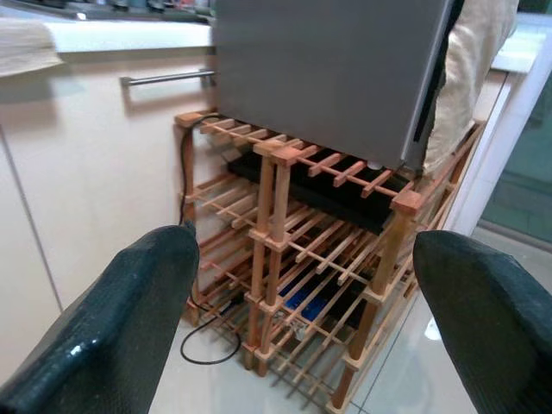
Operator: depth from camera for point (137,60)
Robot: 23.6 inches
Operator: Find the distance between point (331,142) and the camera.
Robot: 24.2 inches
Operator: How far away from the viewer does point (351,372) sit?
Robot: 28.5 inches
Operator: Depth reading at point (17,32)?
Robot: 17.2 inches
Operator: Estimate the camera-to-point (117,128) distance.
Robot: 24.2 inches
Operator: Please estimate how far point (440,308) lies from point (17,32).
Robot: 22.0 inches
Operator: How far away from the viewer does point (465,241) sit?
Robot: 3.4 inches
